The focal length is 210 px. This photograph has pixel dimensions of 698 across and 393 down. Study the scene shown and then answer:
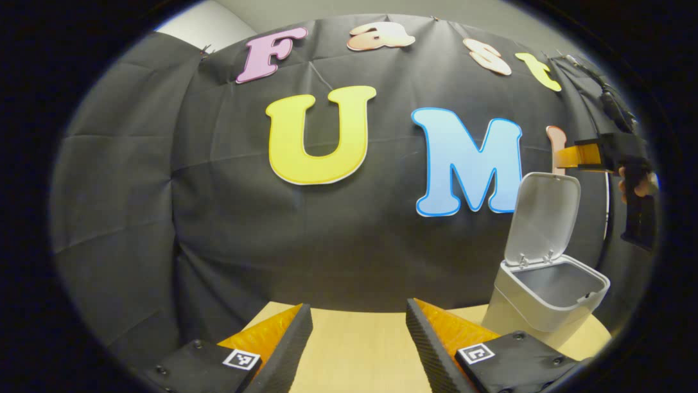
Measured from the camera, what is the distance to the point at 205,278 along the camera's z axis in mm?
637

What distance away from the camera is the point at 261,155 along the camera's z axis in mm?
601

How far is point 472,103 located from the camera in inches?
20.45

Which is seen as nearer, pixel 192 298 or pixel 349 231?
pixel 349 231

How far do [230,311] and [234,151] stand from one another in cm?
72.5

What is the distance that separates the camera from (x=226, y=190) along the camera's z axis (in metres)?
0.615

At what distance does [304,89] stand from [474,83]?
588 millimetres

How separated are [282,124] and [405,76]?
0.440m

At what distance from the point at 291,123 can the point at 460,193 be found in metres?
0.551

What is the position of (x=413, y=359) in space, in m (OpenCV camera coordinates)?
(0.164, 0.461, 0.341)

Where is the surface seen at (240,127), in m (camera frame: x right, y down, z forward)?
(-0.380, -0.285, 0.617)

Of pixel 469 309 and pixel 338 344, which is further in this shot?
pixel 469 309

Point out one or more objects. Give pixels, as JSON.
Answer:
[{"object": "garbage bin", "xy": [547, 293]}, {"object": "bare desktop", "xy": [354, 376]}]

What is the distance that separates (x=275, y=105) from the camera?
600 millimetres

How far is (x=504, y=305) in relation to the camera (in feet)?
0.809

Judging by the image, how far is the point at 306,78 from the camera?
1.962ft

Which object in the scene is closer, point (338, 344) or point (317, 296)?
point (338, 344)

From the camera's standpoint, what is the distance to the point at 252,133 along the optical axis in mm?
609
